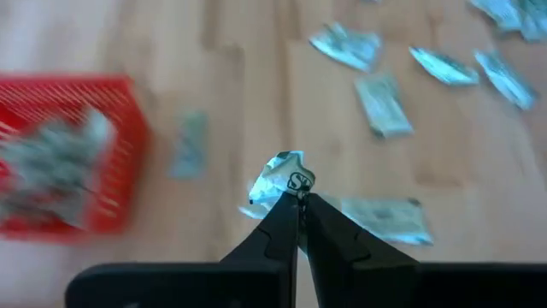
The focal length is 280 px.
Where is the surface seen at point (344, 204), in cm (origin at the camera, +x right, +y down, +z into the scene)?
(4.9, 3.4, 19.9)

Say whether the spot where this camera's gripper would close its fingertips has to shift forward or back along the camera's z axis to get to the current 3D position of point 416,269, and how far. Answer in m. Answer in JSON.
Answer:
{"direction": "back", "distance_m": 0.074}

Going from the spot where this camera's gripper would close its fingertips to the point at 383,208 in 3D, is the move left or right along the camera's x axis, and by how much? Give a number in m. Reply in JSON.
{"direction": "right", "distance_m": 0.066}

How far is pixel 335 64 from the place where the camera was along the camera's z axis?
24.5 centimetres

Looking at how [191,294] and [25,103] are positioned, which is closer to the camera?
[191,294]

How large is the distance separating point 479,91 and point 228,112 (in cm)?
20.7

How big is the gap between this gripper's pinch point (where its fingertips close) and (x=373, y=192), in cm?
11.1

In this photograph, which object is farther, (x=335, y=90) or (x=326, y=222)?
(x=335, y=90)

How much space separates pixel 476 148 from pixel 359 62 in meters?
0.11

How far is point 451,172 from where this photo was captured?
0.662ft

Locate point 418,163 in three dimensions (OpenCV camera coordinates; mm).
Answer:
(107, 5, 206)

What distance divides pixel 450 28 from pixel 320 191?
0.19 m

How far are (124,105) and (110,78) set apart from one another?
0.090 feet

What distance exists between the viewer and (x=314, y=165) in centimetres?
21.3

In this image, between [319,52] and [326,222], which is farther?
[319,52]

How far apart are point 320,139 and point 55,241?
219mm

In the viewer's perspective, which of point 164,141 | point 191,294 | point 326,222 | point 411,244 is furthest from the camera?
point 164,141

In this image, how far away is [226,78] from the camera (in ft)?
0.82

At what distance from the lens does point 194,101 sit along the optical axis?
0.24 m

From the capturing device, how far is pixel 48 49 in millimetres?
283

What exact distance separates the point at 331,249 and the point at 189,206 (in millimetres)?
163

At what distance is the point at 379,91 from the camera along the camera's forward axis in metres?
0.22

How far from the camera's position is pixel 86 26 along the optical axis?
29.0 centimetres

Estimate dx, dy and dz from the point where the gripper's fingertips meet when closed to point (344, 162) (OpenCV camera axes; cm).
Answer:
(4.3, -1.4, 10.2)

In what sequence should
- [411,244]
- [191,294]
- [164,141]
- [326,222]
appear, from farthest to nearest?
1. [164,141]
2. [411,244]
3. [326,222]
4. [191,294]

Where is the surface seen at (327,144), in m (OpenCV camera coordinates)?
(0.041, -0.010, 0.219)

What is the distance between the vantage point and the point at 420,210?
19.4 cm
